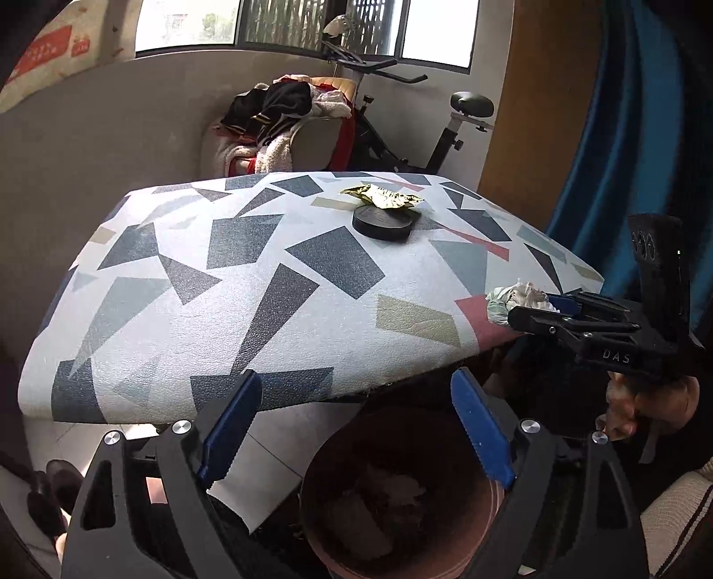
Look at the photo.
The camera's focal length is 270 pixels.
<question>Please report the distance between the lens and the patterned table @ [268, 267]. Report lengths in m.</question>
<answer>0.311 m.</answer>
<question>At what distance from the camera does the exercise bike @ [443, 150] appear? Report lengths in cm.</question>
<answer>108.5 cm.</answer>
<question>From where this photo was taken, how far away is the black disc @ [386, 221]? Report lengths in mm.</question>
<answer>400 mm.</answer>
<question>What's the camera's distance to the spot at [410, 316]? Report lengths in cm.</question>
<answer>27.4 cm.</answer>
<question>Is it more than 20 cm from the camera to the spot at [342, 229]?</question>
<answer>Yes.</answer>
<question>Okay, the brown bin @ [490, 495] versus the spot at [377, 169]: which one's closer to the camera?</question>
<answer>The brown bin @ [490, 495].</answer>
